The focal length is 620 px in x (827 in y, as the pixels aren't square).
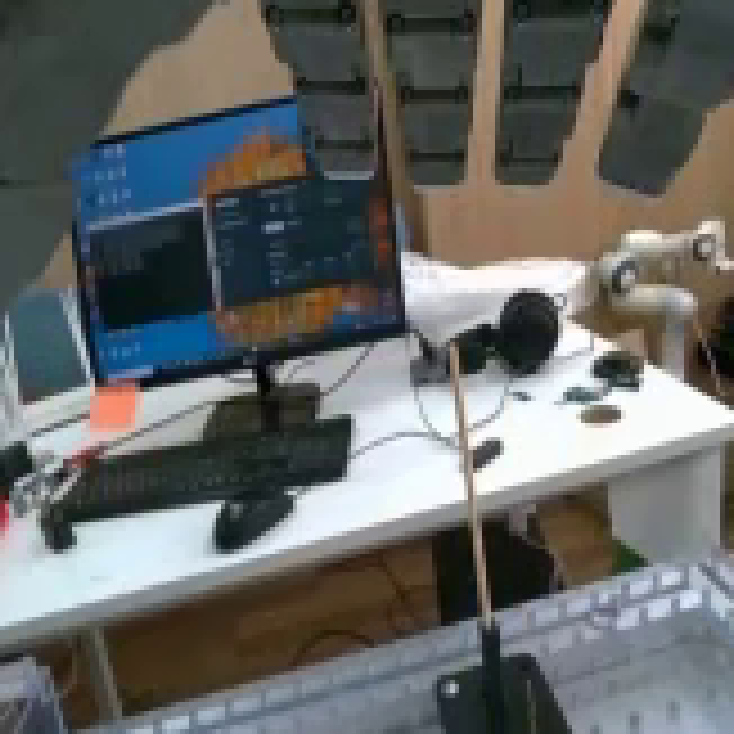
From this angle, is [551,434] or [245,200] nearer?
[551,434]

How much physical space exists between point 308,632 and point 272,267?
3.671 feet

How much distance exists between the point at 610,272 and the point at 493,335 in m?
1.61

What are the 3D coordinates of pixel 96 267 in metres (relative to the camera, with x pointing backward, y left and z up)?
(-1.058, 0.456, 0.126)

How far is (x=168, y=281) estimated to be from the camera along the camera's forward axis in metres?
1.05

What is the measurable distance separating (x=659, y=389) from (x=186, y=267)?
2.510 ft

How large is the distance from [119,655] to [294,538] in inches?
59.21

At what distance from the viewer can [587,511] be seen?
2.18 metres

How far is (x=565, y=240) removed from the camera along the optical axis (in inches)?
104.55

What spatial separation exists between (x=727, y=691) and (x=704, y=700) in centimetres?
1.6

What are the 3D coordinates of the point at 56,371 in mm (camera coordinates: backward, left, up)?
(-2404, 1197, -15)

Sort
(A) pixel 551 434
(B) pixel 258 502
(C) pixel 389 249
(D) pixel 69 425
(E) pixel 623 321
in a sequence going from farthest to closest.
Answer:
(E) pixel 623 321, (D) pixel 69 425, (C) pixel 389 249, (A) pixel 551 434, (B) pixel 258 502

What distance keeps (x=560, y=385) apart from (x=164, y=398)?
2.585ft

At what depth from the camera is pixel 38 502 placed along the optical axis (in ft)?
3.17

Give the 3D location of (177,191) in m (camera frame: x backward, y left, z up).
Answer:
(-1.040, 0.314, 0.219)

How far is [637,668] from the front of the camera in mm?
387

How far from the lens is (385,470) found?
2.767ft

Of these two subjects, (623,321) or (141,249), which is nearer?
(141,249)

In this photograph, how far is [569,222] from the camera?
264.3 centimetres

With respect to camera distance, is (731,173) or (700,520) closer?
(700,520)

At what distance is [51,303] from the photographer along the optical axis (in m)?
2.40

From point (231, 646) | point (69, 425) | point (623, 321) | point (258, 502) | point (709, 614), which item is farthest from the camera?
point (623, 321)

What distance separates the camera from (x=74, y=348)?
2398mm
